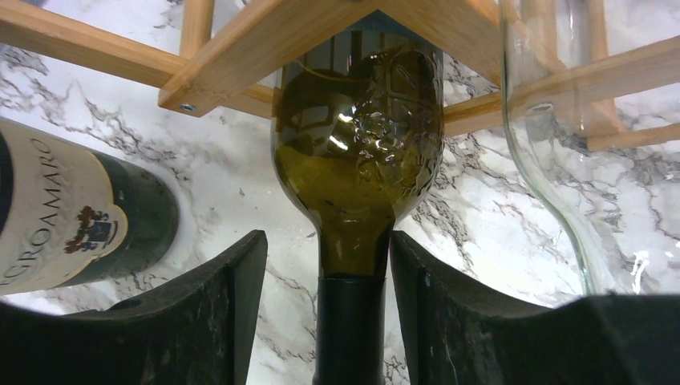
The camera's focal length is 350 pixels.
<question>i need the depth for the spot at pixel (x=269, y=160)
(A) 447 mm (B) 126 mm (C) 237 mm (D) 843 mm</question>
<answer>(C)</answer>
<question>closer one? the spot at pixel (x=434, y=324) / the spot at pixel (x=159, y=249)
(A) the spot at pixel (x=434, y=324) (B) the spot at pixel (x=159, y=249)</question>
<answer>(A)</answer>
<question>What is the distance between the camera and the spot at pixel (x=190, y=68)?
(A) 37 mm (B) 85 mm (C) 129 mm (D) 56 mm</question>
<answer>(C)</answer>
